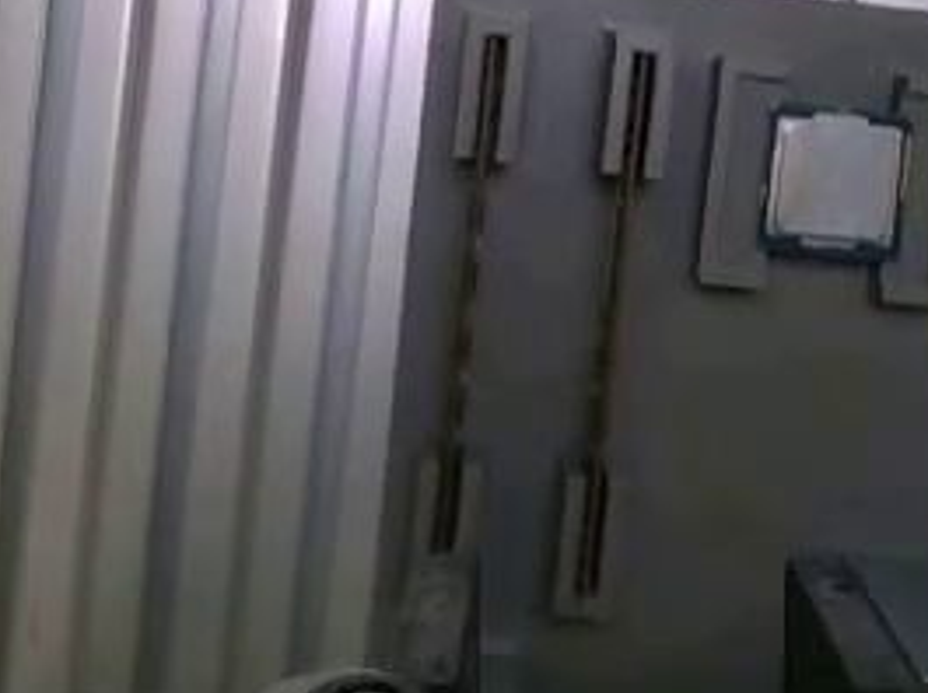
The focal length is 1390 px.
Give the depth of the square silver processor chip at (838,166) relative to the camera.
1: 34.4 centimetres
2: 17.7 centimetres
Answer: 1
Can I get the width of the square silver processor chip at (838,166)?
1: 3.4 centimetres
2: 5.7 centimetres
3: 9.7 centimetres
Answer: 1
